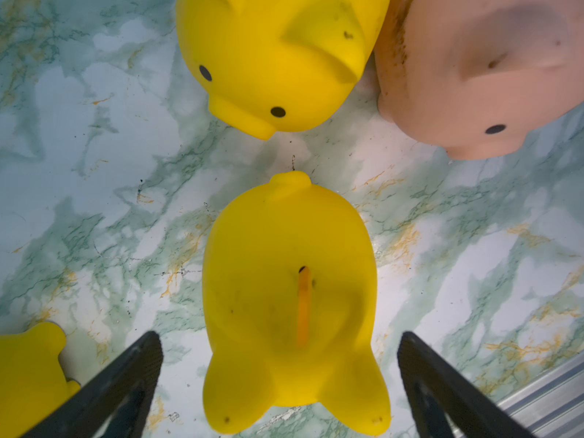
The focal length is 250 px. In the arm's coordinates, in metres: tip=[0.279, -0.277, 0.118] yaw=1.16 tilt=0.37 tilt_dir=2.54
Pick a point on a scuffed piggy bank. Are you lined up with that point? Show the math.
Scuffed piggy bank: pixel (276, 57)
Spot straight below the gripper: (274, 339)
Offset right in the picture ≈ 0.002 m
Offset up in the picture ≈ 0.105 m
Picture right, in the arm's axes = (cos(yaw), sin(yaw)) = (cos(1.16), sin(1.16)) = (0.399, 0.917)
Picture up, in the arm's axes = (-sin(yaw), cos(yaw)) = (-0.917, 0.399)
Move = offset right × picture right + offset up × picture up = 0.002 × (0.399, 0.917) + 0.105 × (-0.917, 0.399) = (-0.095, 0.044) m
New position = tip + move = (0.279, -0.277) + (-0.095, 0.044) = (0.184, -0.233) m
Distance to move = √((-0.095)² + 0.044²) = 0.105 m
Lined up (within 0.02 m)? 0.105 ≥ 0.02, so no
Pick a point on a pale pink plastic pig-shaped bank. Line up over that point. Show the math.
Pale pink plastic pig-shaped bank: pixel (485, 67)
Spot straight below the gripper: (274, 339)
Offset right in the picture ≈ 0.086 m
Offset up in the picture ≈ 0.102 m
Picture right, in the arm's axes = (cos(yaw), sin(yaw)) = (cos(1.16), sin(1.16)) = (0.399, 0.917)
Picture up, in the arm's axes = (-sin(yaw), cos(yaw)) = (-0.917, 0.399)
Move = offset right × picture right + offset up × picture up = 0.086 × (0.399, 0.917) + 0.102 × (-0.917, 0.399) = (-0.059, 0.120) m
New position = tip + move = (0.279, -0.277) + (-0.059, 0.120) = (0.220, -0.157) m
Distance to move = √((-0.059)² + 0.120²) = 0.134 m
Already lined up (within 0.02 m)? 0.134 ≥ 0.02, so no
